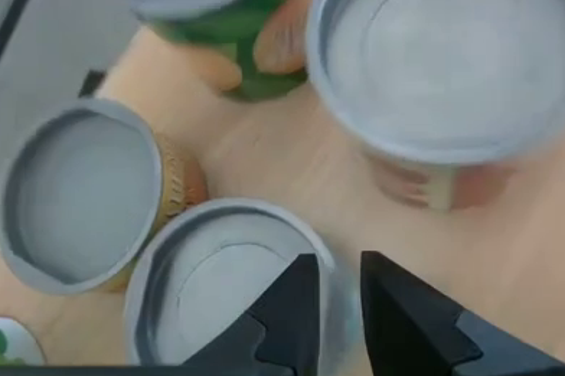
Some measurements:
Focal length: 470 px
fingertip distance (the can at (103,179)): 8.2 cm
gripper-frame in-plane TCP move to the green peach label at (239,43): 2.6 cm left, 5.0 cm up
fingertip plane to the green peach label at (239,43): 4.8 cm
